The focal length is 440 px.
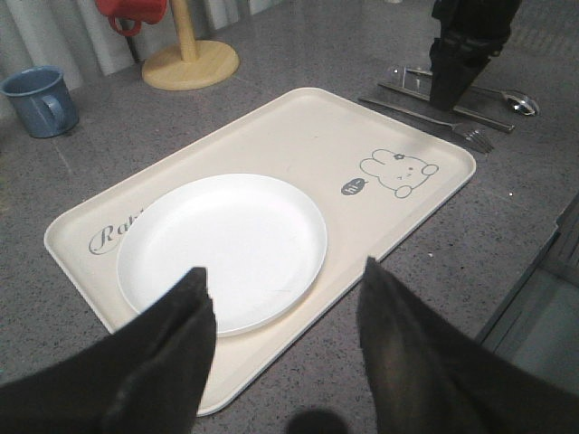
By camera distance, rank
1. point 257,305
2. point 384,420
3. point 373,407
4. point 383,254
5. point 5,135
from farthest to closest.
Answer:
point 5,135
point 383,254
point 257,305
point 373,407
point 384,420

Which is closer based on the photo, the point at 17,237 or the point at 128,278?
the point at 128,278

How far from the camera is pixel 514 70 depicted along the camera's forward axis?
602 mm

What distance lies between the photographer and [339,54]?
688mm

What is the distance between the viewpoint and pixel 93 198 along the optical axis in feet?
1.511

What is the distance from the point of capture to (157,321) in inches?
3.41

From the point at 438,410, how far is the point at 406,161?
425 millimetres

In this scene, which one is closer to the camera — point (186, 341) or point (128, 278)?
point (186, 341)

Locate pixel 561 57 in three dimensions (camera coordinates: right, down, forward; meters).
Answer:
(0.374, -0.193, 0.617)

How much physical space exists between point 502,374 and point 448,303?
0.298 metres

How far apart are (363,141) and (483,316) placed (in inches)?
9.51

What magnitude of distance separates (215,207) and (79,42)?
16.20 inches

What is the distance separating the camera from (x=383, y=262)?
38.3cm

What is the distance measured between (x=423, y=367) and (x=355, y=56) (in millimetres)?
651

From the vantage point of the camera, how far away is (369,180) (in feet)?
1.515

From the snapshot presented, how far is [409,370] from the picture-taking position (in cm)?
8.5

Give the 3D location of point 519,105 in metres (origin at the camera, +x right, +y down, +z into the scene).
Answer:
(0.275, -0.110, 0.536)

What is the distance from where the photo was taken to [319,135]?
1.739 ft

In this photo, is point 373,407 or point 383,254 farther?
point 383,254

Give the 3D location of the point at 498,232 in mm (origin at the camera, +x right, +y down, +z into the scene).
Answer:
(186, 32, 398)

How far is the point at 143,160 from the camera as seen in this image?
0.526 m

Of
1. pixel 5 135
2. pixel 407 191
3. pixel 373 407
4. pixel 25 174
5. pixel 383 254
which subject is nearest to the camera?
pixel 373 407
